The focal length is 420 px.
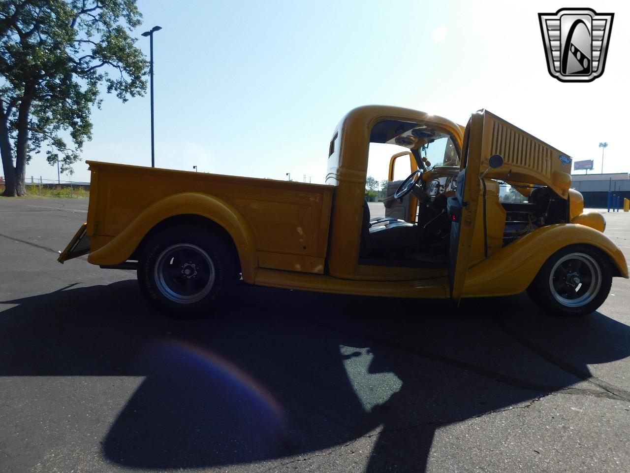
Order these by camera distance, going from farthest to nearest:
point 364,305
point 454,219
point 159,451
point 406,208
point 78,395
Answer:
point 406,208 > point 364,305 > point 454,219 > point 78,395 > point 159,451

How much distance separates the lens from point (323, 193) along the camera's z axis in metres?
3.67

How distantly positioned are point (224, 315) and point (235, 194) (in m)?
1.12

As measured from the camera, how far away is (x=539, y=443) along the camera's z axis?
2.04 metres

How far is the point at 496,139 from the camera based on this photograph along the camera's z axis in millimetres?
3797

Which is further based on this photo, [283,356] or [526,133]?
[526,133]

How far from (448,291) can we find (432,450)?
1881mm

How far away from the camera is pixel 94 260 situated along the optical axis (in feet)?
12.0

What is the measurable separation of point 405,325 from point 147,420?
2298 millimetres

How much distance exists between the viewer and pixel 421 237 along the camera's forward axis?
442cm

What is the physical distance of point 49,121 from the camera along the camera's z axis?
24312mm

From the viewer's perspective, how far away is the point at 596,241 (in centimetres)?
386

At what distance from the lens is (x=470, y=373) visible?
111 inches

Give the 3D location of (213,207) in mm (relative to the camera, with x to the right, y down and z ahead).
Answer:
(-847, -244, 3514)

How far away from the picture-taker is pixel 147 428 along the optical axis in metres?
2.08

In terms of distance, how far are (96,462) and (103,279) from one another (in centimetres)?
368

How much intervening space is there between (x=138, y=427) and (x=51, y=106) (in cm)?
2642

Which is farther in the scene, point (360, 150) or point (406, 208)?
point (406, 208)

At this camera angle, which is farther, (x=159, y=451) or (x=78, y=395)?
(x=78, y=395)

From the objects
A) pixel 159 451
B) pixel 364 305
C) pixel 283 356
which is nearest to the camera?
pixel 159 451

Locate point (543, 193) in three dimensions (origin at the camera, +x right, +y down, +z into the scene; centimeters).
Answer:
(234, -44, 432)

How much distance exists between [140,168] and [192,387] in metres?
1.99

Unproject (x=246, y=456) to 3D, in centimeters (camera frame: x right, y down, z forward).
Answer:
(-31, 99, 190)
